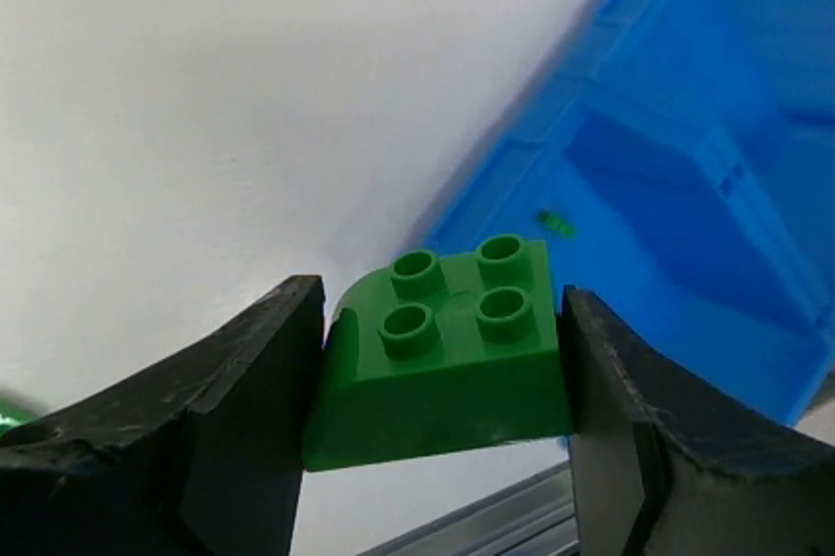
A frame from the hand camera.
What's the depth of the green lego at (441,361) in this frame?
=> 120 millimeters.
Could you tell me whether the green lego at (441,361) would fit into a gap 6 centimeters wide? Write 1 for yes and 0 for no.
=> 1
